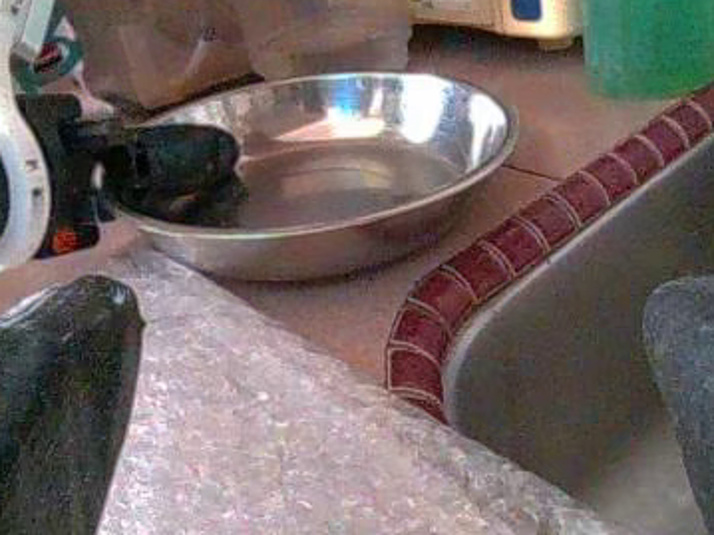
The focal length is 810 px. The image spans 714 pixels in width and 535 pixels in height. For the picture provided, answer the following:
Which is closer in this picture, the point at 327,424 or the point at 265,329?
the point at 327,424

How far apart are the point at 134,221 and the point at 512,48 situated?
0.25 metres

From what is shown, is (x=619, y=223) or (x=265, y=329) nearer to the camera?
(x=265, y=329)

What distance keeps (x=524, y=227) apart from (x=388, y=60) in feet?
0.58

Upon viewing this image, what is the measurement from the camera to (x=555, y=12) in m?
0.37

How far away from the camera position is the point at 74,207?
0.28 meters

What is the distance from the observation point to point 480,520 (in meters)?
0.16

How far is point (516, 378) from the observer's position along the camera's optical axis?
0.28m

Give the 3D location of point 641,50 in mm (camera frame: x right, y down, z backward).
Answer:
(122, -93, -342)

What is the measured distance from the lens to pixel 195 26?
0.43m

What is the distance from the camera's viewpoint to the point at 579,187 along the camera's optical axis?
30.5 cm

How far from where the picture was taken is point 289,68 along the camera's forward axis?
0.44 metres

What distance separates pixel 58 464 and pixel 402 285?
20.1 cm

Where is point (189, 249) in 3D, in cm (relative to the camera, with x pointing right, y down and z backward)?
(-5.8, -0.6, -27.6)

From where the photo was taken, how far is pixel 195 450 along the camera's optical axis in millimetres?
192

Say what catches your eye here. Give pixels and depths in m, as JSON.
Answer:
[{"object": "bowl", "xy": [325, 166], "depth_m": 0.367}]

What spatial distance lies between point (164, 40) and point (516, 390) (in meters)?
0.28

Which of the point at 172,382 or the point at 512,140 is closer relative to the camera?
the point at 172,382
